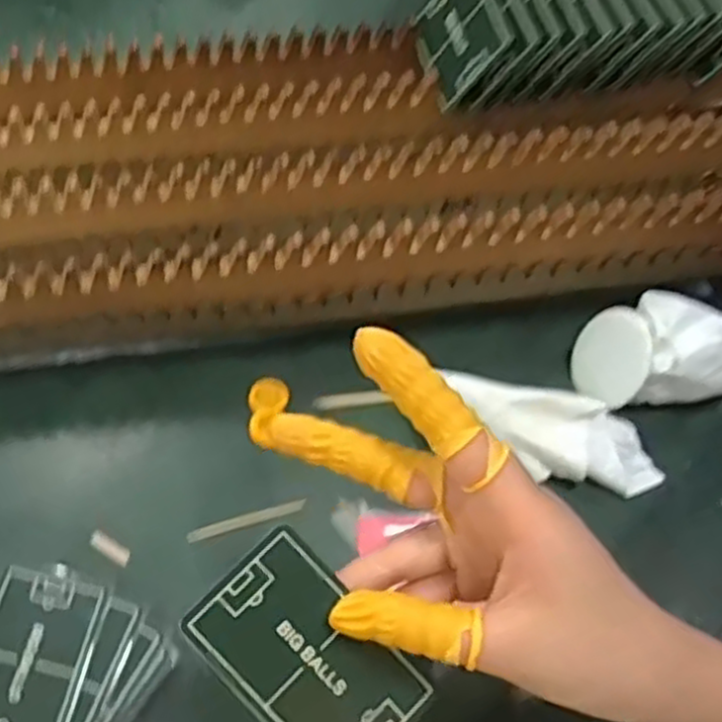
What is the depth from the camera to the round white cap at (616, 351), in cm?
41.9
